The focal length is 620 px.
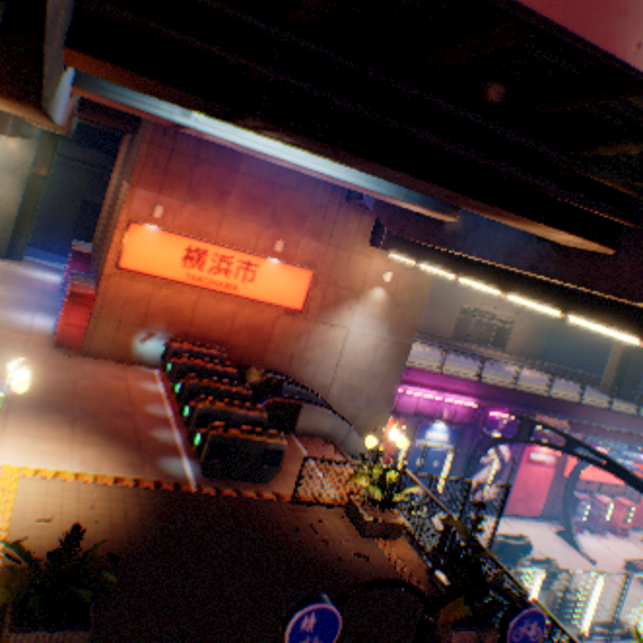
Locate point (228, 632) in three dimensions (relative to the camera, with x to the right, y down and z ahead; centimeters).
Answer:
(-142, 477, 1041)

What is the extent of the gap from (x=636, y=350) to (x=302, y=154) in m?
43.8

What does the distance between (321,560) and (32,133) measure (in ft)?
68.4

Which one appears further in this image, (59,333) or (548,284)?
(59,333)

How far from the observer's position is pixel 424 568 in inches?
555

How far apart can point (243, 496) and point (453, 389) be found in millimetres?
19477

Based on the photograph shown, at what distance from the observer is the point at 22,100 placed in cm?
667

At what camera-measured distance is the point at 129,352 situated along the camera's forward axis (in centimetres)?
2187

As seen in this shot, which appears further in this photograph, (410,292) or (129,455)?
(410,292)

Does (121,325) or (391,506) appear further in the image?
(121,325)

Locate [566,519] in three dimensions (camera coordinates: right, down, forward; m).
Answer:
(13.62, 10.76, 35.05)

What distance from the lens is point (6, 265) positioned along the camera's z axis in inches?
1215

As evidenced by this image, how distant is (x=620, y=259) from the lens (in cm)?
1108

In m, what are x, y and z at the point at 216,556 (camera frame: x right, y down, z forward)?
(-1.92, 4.30, 12.30)

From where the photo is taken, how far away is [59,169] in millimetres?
42001

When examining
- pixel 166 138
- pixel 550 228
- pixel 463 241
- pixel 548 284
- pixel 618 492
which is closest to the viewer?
pixel 550 228

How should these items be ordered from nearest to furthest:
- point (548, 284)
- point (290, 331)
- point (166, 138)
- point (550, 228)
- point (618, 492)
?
point (550, 228), point (548, 284), point (166, 138), point (290, 331), point (618, 492)

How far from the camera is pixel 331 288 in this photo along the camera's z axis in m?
23.8

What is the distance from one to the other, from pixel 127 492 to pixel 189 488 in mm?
1427

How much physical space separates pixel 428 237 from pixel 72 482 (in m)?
10.5

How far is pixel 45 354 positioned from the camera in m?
20.2

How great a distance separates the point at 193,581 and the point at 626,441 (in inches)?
1065

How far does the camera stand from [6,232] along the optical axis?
31586 millimetres
